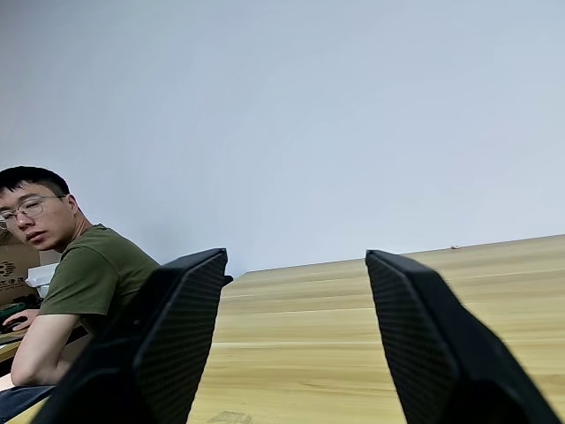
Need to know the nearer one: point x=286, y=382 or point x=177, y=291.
point x=177, y=291
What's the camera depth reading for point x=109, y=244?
0.772 meters
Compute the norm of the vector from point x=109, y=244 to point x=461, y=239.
0.986 meters
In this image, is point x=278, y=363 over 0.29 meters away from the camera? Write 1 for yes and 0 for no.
1
